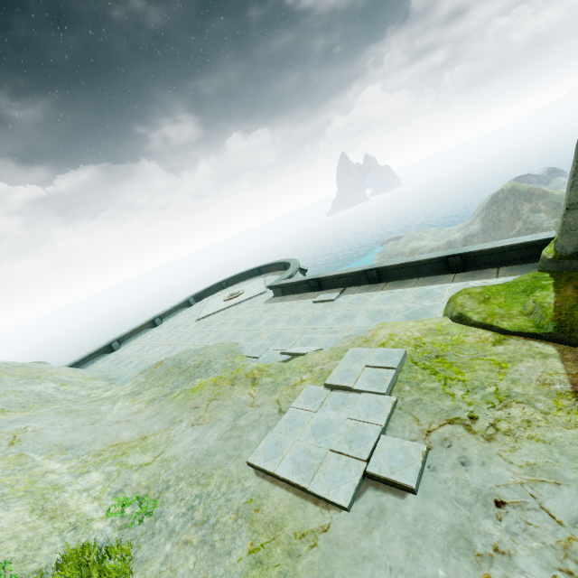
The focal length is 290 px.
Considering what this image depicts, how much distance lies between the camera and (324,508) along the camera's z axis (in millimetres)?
4613

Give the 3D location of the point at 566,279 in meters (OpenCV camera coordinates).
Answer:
(7.01, -0.24, 7.30)

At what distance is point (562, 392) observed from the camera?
4871mm

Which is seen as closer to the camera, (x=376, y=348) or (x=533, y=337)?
(x=533, y=337)

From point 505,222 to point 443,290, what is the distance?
125 ft

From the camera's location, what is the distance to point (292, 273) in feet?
67.3

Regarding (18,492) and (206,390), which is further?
(206,390)

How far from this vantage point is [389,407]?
5812 mm

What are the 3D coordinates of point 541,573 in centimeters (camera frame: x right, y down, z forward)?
(272, 306, 312)

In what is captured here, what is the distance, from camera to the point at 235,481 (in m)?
5.72

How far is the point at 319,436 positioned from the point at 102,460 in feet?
18.8

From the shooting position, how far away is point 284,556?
13.6 feet

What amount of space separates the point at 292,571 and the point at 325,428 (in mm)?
2350

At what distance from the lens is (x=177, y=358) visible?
1412cm

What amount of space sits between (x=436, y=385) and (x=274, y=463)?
3.69m

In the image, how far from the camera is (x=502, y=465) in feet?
13.8

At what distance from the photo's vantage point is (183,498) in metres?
5.77

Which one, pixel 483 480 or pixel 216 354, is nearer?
pixel 483 480

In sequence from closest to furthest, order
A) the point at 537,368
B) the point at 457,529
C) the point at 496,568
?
the point at 496,568, the point at 457,529, the point at 537,368

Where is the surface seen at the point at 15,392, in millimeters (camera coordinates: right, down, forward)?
(-12112, 4584, 12812)

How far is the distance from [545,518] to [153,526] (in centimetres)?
617

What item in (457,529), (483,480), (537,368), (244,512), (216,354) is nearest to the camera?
(457,529)

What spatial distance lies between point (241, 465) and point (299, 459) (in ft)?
4.59
